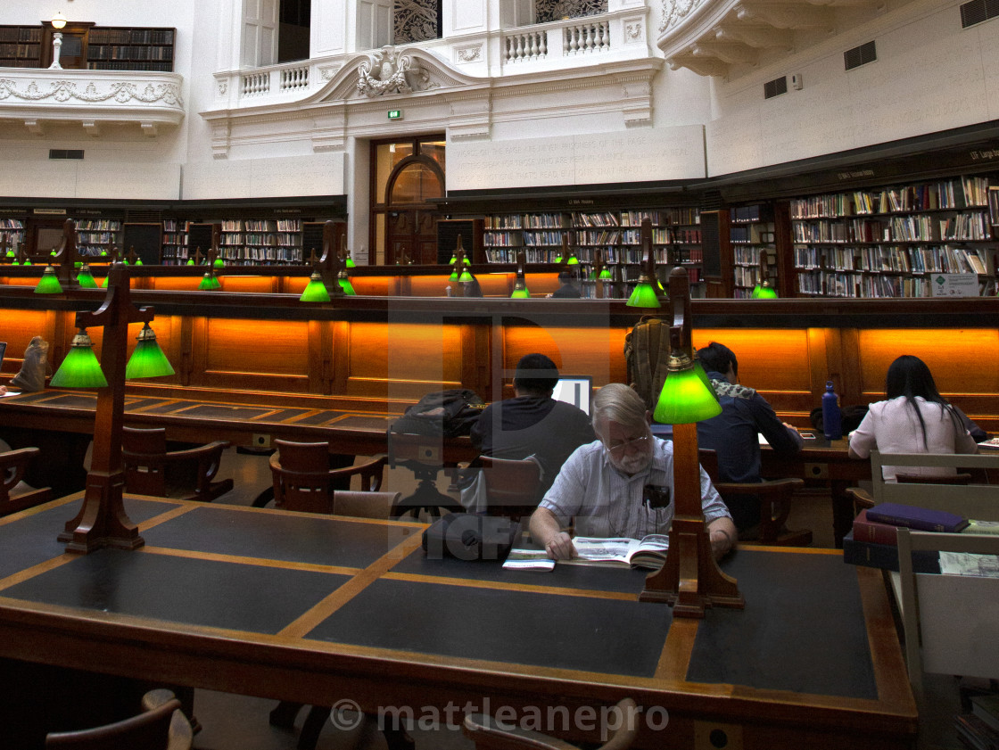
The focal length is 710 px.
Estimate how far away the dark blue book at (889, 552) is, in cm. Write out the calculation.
Edges: (842, 548), (939, 565)
Real span ≈ 22.8 cm
Span in pixels = √((939 - 842)² + (565 - 548)²) = 98 px
Distance = focal length × real span / span in pixels = 710 × 22.8 / 98 = 165.2 cm
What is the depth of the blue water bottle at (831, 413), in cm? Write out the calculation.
Edges: (829, 379), (833, 440)
Real span ≈ 31.0 cm
Span in pixels = √((833 - 829)² + (440 - 379)²) = 61 px
Distance = focal length × real span / span in pixels = 710 × 31.0 / 61 = 360.8 cm
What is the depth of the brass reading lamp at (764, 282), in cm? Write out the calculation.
Edges: (763, 249), (762, 298)
Real span ≈ 38.8 cm
Span in pixels = √((763 - 762)² + (298 - 249)²) = 49 px
Distance = focal length × real span / span in pixels = 710 × 38.8 / 49 = 562.2 cm
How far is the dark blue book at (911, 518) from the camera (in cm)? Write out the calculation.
Edges: (867, 509), (966, 526)
Real span ≈ 23.3 cm
Span in pixels = √((966 - 867)² + (526 - 509)²) = 100 px
Distance = focal length × real span / span in pixels = 710 × 23.3 / 100 = 165.4 cm
